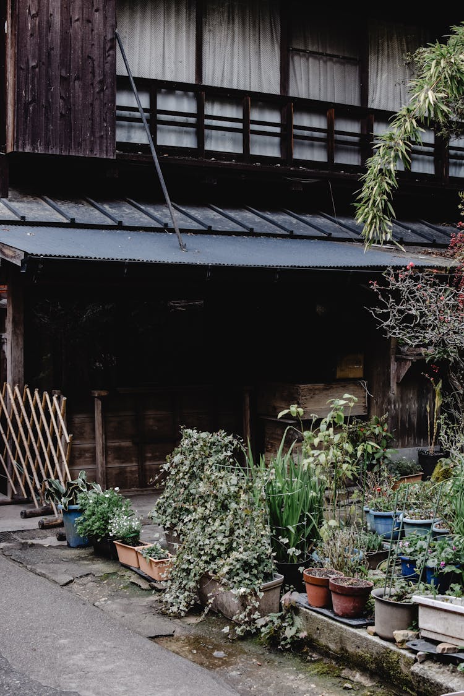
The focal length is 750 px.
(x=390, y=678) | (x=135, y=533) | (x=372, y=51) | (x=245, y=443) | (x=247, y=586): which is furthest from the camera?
(x=372, y=51)

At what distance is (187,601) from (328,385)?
4.86 metres

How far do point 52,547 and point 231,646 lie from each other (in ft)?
9.70

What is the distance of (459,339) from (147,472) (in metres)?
4.64

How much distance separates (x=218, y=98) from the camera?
39.2 feet

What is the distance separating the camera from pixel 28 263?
7.62 metres

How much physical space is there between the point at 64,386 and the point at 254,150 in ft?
16.9

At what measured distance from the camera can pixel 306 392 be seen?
9828 millimetres

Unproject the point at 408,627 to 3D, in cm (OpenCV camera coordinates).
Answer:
(106, 168, 450)

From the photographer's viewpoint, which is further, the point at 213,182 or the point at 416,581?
the point at 213,182

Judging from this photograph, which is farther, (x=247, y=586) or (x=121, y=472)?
(x=121, y=472)

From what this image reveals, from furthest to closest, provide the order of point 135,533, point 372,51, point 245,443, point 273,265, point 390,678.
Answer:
point 372,51, point 245,443, point 273,265, point 135,533, point 390,678

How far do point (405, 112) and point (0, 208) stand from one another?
5.18m

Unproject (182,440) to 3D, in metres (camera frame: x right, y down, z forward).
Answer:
(-0.42, 0.80, 6.46)

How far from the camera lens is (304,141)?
494 inches

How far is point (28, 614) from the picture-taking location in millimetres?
5707

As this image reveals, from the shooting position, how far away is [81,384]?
386 inches

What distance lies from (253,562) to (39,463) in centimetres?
409

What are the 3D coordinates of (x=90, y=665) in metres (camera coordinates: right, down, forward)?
(-0.90, 2.02, 4.76)

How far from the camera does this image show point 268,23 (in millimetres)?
12562

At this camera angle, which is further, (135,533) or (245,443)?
(245,443)

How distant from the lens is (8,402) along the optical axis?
9422 mm

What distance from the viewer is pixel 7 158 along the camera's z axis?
10.2m
